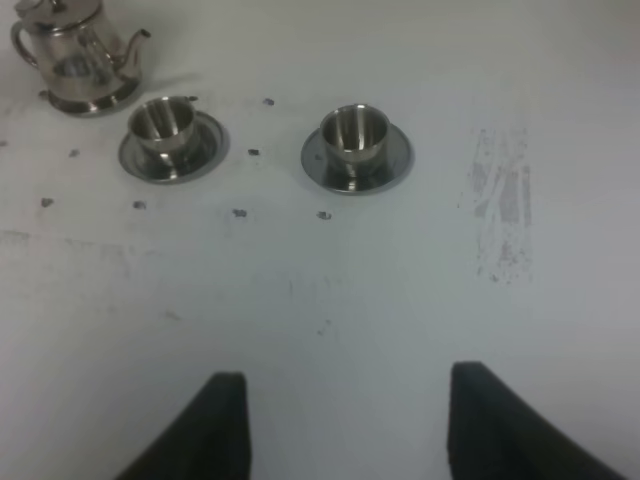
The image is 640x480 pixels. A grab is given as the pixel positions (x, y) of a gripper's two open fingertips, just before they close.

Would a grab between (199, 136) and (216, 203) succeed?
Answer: No

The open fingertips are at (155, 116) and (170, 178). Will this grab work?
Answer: Yes

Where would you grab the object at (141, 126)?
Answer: [[118, 154], [217, 136]]

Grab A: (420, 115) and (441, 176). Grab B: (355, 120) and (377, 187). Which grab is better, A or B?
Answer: B

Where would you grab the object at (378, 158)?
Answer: [[307, 147], [407, 153]]

